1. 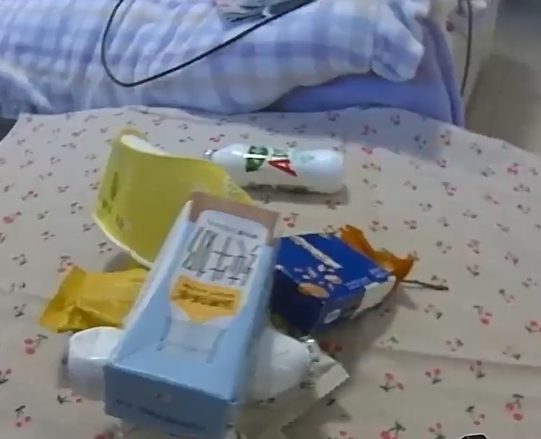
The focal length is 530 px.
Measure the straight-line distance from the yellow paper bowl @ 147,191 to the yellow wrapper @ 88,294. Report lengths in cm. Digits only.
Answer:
7.3
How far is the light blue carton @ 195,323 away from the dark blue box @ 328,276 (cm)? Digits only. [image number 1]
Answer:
11.7
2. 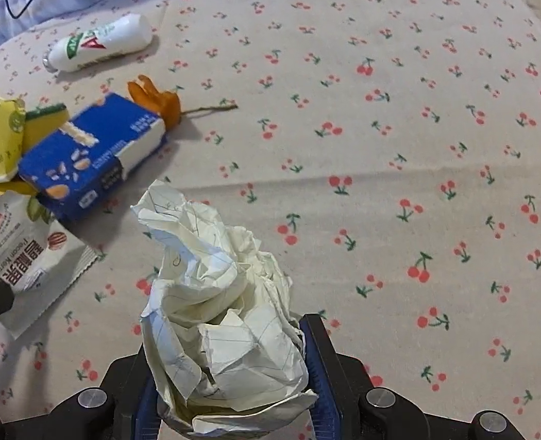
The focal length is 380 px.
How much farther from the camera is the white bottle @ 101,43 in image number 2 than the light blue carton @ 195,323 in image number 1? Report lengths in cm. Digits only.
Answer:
10.2
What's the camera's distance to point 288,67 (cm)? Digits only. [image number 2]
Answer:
28.6
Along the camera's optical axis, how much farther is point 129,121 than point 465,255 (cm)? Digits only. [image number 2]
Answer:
4.8
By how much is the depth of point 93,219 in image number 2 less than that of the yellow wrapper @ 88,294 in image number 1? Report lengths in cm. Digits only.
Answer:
6.7
